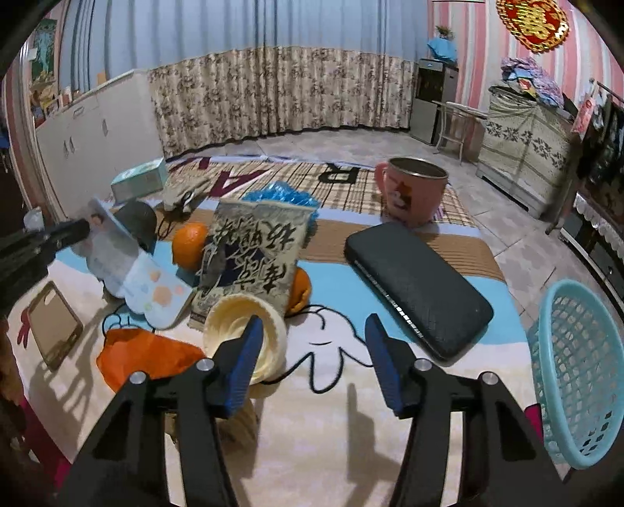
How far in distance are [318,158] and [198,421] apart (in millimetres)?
1849

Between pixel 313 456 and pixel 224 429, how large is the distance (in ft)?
0.189

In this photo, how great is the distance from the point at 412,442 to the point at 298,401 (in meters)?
0.114

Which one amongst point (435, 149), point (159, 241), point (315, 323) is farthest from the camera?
point (435, 149)

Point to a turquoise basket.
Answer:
(577, 374)

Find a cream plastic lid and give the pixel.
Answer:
(241, 323)

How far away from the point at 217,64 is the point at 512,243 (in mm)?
2601

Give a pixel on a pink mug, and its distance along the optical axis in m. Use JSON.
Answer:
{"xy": [413, 191], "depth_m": 0.245}

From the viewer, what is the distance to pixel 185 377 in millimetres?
63

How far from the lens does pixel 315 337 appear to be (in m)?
0.176

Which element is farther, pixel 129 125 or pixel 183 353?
pixel 129 125

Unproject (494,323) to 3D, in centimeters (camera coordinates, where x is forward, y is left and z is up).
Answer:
(17.5, -17.4, -6.5)

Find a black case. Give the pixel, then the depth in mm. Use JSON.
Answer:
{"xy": [417, 285], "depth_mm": 194}

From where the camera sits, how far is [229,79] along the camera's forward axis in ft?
5.379

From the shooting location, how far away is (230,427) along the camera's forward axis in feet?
0.319

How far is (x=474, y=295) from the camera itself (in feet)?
0.595

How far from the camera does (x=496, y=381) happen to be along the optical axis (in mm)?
53

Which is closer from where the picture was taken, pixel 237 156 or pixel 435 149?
pixel 237 156

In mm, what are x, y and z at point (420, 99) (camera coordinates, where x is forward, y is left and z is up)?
(2116, -1227, 1782)

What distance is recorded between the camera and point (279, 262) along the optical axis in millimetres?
176

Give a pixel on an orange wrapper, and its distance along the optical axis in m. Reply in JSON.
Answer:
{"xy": [144, 354], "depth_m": 0.140}

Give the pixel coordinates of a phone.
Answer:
(54, 323)

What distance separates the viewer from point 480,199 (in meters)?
1.375
